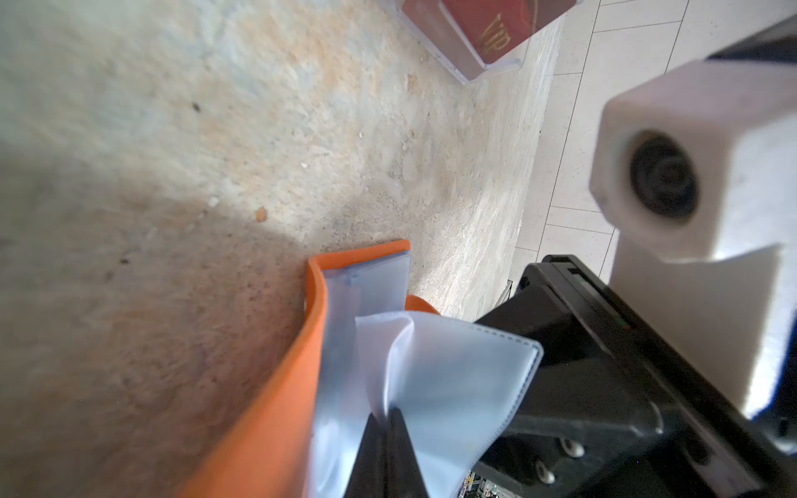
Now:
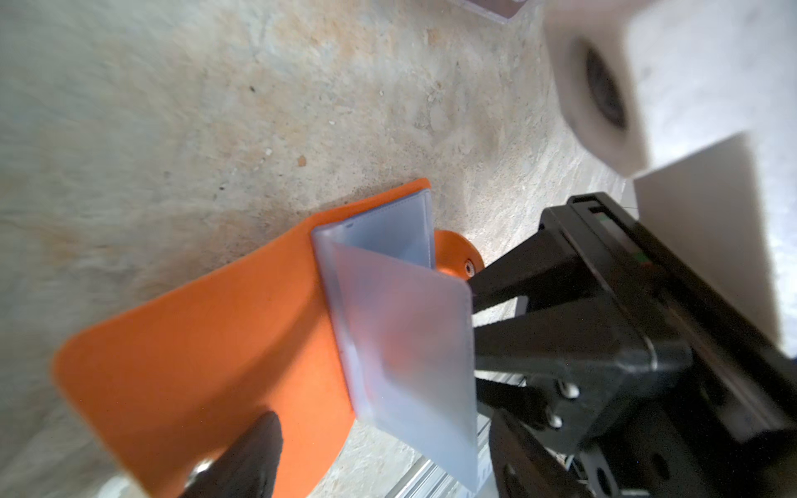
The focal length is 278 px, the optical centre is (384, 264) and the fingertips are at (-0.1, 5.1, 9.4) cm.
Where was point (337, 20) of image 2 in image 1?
[322, 39]
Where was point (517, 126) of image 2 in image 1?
[464, 179]
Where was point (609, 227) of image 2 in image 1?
[589, 288]
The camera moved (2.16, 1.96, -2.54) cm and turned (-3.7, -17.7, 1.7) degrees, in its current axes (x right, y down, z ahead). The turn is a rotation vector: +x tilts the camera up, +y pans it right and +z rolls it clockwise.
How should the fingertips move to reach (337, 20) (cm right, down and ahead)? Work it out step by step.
In image 1: (322, 39)
Lens distortion: small
Corrected for the turn = (322, 39) rotated by (3.7, 17.7, -1.7) degrees = (401, 15)
Parallax in x = 401 - 337 = 64 px
Pixels from centre = 401 - 384 = 17 px
Depth = (focal length * move right - pixels from centre * move ahead) / parallax = (278 * 2.16 - 17 * (-2.54)) / 64 = (600.48 - (-43.18)) / 64 = 643.66 / 64 = 10.1 cm
Right of the camera: about -1.7 cm
Down from the camera: about -8.3 cm
From the fingertips = (right, down, depth) - fingertips = (-1.7, -8.3, 10.1) - (-0.1, 5.1, 9.4) = (-1.6, -13.4, 0.7) cm
Between the fingers? no
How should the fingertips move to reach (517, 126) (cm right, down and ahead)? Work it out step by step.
In image 1: (464, 179)
Lens distortion: small
Corrected for the turn = (464, 179) rotated by (3.7, 17.7, -1.7) degrees = (570, 139)
Parallax in x = 570 - 517 = 53 px
Pixels from centre = 570 - 384 = 186 px
Depth = (focal length * move right - pixels from centre * move ahead) / parallax = (278 * 2.16 - 186 * (-2.54)) / 53 = (600.48 - (-472.44)) / 53 = 1072.92 / 53 = 20.2 cm
Right of the camera: about 9.7 cm
Down from the camera: about -9.5 cm
From the fingertips = (right, down, depth) - fingertips = (9.7, -9.5, 20.2) - (-0.1, 5.1, 9.4) = (9.8, -14.6, 10.8) cm
Between the fingers? no
